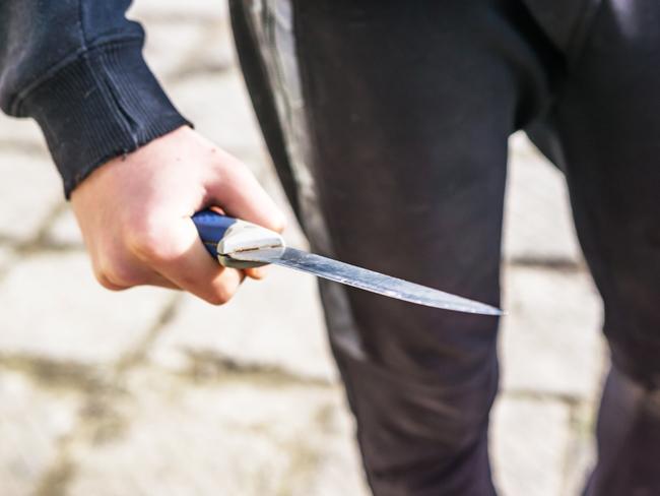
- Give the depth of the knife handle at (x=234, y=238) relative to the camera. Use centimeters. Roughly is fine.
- 70 cm.
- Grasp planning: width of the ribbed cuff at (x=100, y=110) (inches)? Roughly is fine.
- 3 in.
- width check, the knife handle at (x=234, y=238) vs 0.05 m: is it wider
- No.
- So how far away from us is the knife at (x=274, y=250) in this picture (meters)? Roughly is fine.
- 0.71 m.
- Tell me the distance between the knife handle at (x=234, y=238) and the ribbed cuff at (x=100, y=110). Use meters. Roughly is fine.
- 0.13 m.
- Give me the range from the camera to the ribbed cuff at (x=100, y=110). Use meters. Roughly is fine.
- 0.76 m.
